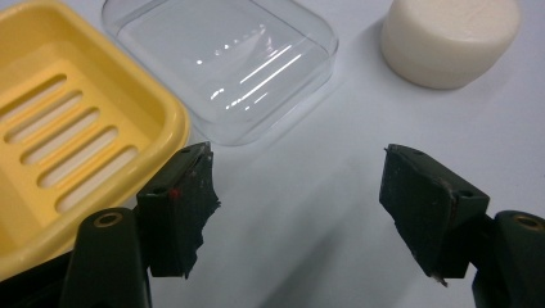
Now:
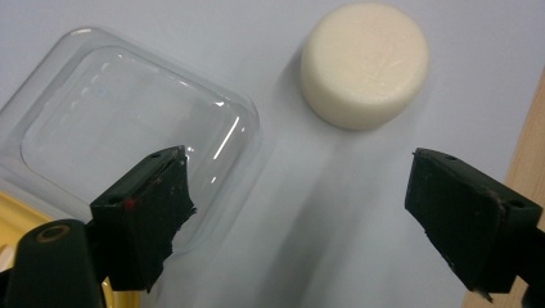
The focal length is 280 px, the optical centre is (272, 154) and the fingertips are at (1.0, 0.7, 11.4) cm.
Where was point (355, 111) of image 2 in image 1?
[439, 46]
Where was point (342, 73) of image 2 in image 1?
[433, 11]
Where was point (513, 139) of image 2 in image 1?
out of view
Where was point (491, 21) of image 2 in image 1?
out of view
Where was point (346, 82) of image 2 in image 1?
[436, 18]
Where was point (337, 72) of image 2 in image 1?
[428, 10]
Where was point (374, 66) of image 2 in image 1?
[465, 12]
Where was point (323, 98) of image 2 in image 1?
[408, 31]
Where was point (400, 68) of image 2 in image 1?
[491, 19]
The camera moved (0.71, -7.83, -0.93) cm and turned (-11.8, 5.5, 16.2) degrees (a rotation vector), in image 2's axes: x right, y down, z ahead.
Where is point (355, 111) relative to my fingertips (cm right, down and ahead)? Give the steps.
In image 1: (439, 46)
Lens distortion: small
With the camera's turn undone = (439, 46) rotated by (11.8, -5.5, -16.2) degrees = (376, -63)
Parallax in y = -63 - 111 = -174 px
Pixels from centre = -63 - 154 = -217 px
Depth = (focal length * move down - pixels from centre * move ahead) / parallax = (280 * (-7.83) - (-217) * (-0.93)) / (-174) = (-2192.4 - 201.81) / (-174) = -2394.21 / (-174) = 13.8 cm
Right of the camera = (x - centre x) * depth / focal length = (355 - 272) * 13.8 / 280 = 4.1 cm
Down from the camera = (y - centre y) * depth / focal length = (111 - 154) * 13.8 / 280 = -2.1 cm
From the fingertips = (right, down, depth) - fingertips = (4.1, -2.1, 13.8) - (1.0, 0.7, 11.4) = (3.1, -2.8, 2.4) cm
Between the fingers? no
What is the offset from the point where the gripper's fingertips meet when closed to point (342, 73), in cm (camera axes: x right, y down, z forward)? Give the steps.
In image 1: (433, 11)
Lens distortion: small
With the camera's turn undone = (433, 11) rotated by (11.8, -5.5, -16.2) degrees = (362, -104)
Parallax in y = -104 - 73 = -177 px
Pixels from centre = -104 - 154 = -258 px
Depth = (focal length * move down - pixels from centre * move ahead) / parallax = (280 * (-7.83) - (-258) * (-0.93)) / (-177) = (-2192.4 - 239.94) / (-177) = -2432.34 / (-177) = 13.7 cm
Right of the camera = (x - centre x) * depth / focal length = (342 - 272) * 13.7 / 280 = 3.4 cm
Down from the camera = (y - centre y) * depth / focal length = (73 - 154) * 13.7 / 280 = -4.0 cm
From the fingertips = (right, down, depth) - fingertips = (3.4, -4.0, 13.7) - (1.0, 0.7, 11.4) = (2.4, -4.7, 2.3) cm
Between the fingers? no
